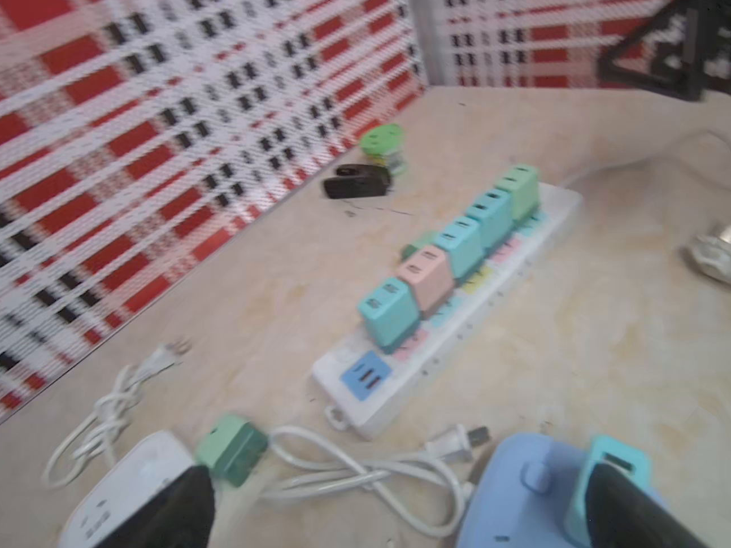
Swiping the white power strip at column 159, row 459 toward the gripper: right or left, from the camera's view? right
Would the claim 'the white power strip sits to the left of the blue socket block at column 388, row 311 from the camera's view' be accurate? yes
